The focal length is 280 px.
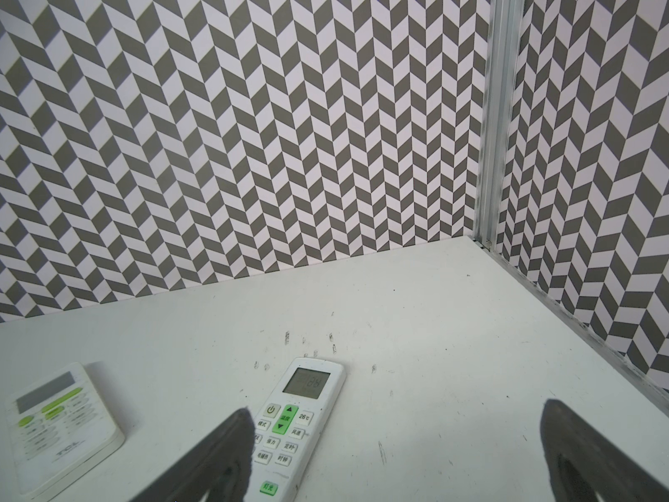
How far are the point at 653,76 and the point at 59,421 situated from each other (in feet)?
1.961

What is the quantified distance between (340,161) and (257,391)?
0.316 metres

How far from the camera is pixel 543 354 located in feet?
0.801

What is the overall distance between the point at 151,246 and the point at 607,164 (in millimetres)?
610

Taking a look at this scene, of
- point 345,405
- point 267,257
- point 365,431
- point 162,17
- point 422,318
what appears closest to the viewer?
point 365,431

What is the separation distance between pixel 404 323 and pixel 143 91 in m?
0.423

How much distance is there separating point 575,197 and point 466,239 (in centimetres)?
19.6

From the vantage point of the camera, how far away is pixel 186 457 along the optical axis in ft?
0.251

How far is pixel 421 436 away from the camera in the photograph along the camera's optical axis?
0.207 meters

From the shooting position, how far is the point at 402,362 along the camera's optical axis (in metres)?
0.274

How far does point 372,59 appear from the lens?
15.58 inches

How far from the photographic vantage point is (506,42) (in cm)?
36.4

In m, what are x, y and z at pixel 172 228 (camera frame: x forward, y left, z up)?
(0.475, 0.238, 0.029)

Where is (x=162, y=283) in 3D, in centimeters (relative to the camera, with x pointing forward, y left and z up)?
(50.5, 27.0, -5.1)

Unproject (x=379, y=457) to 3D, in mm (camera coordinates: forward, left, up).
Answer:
(203, -34, -147)

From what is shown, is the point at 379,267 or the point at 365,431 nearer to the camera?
the point at 365,431

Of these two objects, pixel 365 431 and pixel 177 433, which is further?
pixel 177 433

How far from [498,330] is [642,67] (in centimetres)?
26.5

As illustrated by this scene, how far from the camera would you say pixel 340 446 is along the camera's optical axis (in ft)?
0.716

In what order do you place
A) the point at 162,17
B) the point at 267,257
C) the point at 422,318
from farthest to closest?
the point at 267,257 → the point at 162,17 → the point at 422,318

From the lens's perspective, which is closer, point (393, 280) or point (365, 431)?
point (365, 431)

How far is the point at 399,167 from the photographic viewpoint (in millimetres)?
449

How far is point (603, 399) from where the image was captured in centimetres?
19.6
